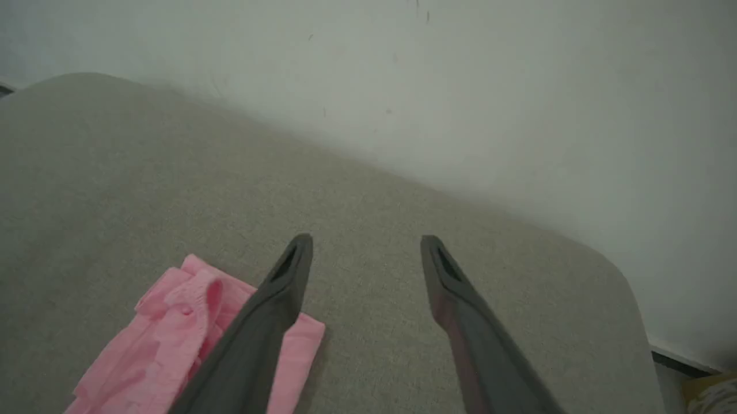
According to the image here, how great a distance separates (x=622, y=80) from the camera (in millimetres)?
329

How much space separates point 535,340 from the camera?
28.7 cm

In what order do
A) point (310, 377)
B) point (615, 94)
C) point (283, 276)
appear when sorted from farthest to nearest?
1. point (615, 94)
2. point (310, 377)
3. point (283, 276)

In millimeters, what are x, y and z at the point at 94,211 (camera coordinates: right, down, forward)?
(-302, 7, 303)

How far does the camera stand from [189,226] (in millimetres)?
308

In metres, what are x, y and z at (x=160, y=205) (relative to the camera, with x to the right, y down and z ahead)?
(-0.236, 0.001, 0.319)

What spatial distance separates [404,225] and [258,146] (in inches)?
9.50

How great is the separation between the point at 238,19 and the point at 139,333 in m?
0.448

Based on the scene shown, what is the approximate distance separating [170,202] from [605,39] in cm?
53.2

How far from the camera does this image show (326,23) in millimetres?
397

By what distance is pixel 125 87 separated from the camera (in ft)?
1.513

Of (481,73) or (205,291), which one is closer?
(205,291)

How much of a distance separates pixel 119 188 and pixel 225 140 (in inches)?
5.58

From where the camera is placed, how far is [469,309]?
2.84 inches

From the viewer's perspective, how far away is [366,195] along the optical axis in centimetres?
38.2

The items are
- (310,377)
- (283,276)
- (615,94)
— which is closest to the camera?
(283,276)

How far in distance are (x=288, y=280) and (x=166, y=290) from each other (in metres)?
0.242

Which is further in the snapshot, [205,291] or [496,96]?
[496,96]

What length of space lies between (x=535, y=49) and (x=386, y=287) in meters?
0.339

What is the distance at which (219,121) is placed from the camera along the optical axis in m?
0.441

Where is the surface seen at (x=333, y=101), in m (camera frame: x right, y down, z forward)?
(-0.057, -0.176, 0.480)

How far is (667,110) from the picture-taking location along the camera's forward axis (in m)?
0.330

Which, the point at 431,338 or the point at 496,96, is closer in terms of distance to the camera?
the point at 431,338
